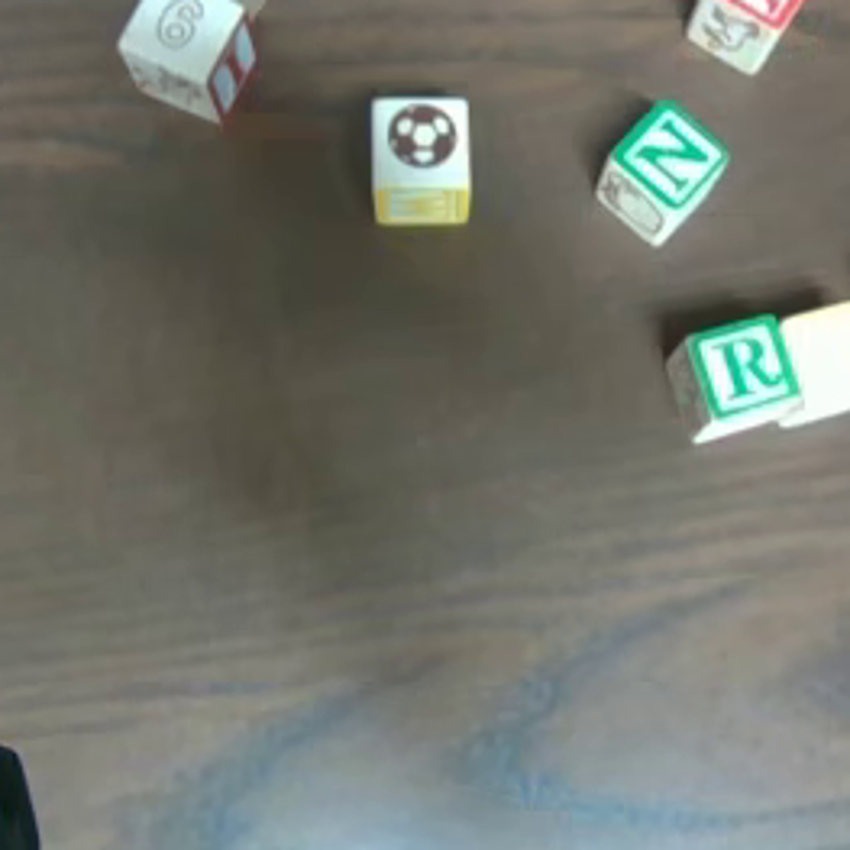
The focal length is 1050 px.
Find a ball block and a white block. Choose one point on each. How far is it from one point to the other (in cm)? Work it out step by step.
Ball block: at (415, 124), depth ≈ 32.5 cm
White block: at (185, 46), depth ≈ 32.3 cm
Difference in the image plane ≈ 7.5 cm
Depth difference = 32.5 - 32.3 = 0.2 cm
Total distance = √(difference in the image plane² + depth difference²) = √(7.5² + 0.2²) = 7.5 cm
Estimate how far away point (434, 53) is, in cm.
36.4
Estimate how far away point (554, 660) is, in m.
0.328
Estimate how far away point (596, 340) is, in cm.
35.0
